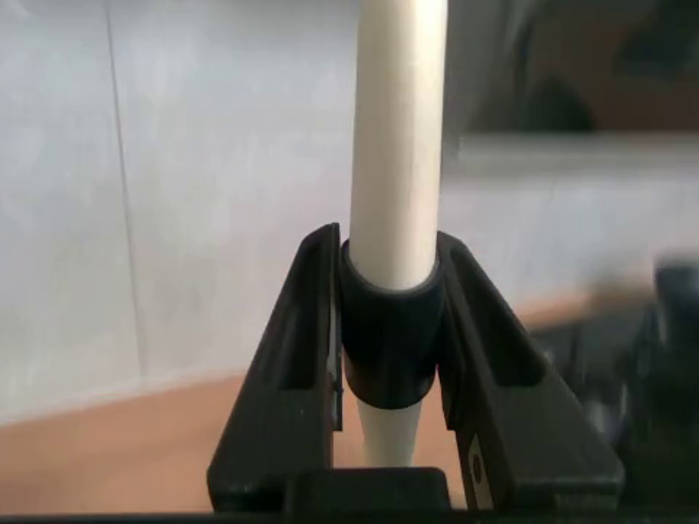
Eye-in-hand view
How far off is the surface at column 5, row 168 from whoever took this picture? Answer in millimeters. 518 mm.
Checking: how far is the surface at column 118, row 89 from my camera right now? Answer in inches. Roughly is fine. 21 in.
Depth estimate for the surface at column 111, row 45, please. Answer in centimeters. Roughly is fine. 51 cm.
